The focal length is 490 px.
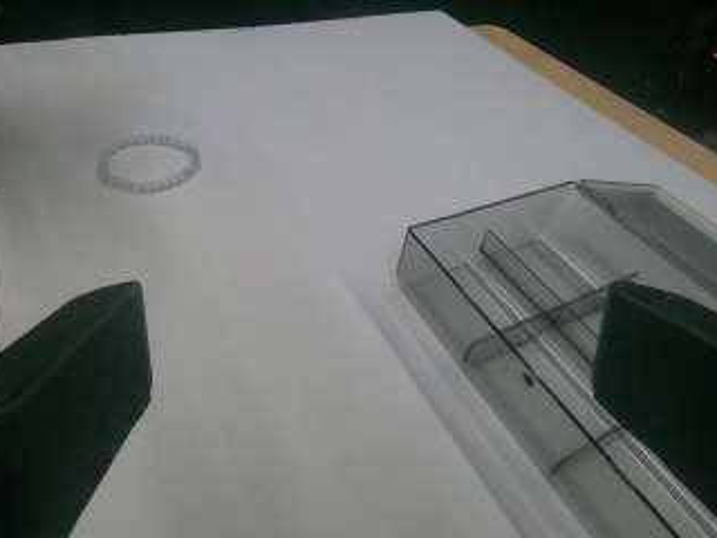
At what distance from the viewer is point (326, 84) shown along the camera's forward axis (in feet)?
1.46

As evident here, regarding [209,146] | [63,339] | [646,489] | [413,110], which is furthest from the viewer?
[413,110]

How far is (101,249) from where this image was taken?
0.26 metres

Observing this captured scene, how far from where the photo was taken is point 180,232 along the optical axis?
28.3cm

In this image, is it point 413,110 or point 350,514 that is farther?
point 413,110

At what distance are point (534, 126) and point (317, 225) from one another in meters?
0.25

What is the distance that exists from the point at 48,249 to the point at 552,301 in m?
0.28

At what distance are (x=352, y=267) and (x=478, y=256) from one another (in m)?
0.08

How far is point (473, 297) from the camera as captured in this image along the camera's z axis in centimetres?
28.2

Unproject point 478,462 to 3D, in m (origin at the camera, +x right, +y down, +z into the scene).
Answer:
(0.052, 0.084, 0.216)

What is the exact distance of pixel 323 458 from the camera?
0.20 metres

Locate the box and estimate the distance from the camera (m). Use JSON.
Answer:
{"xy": [471, 303], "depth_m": 0.220}

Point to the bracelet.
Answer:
(113,169)

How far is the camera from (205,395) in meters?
0.21

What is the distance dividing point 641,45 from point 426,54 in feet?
4.70

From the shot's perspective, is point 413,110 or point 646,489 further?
point 413,110

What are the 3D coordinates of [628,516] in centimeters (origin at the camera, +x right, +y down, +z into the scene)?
(9.6, 8.8, 18.1)

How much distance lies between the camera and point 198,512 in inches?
7.12

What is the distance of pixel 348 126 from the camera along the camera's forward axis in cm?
39.8
